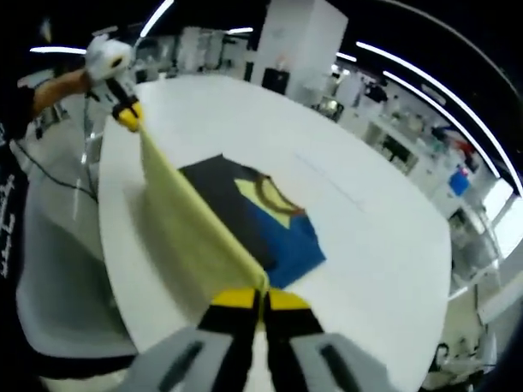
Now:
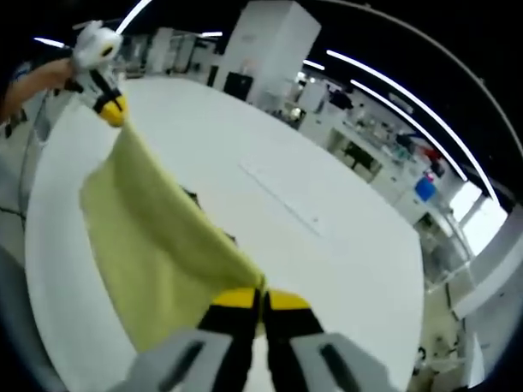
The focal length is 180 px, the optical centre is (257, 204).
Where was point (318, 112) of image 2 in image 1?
[355, 106]
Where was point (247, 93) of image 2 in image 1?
[285, 89]
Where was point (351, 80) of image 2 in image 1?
[383, 72]
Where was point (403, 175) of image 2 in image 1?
[438, 168]
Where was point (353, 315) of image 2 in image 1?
[392, 277]
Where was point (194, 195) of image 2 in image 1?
[269, 176]
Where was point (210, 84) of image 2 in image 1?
[248, 80]
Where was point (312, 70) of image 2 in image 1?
[344, 62]
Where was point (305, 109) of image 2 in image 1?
[342, 102]
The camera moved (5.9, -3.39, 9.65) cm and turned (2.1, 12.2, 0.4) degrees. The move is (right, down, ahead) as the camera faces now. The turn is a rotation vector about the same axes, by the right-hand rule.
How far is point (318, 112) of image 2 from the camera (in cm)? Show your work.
Same point in image 1: (355, 106)
Lens distortion: too large to triangulate
Depth ≈ 207.6 cm
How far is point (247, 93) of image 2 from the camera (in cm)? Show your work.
Same point in image 1: (285, 89)
Lens distortion: too large to triangulate
Depth ≈ 237.4 cm
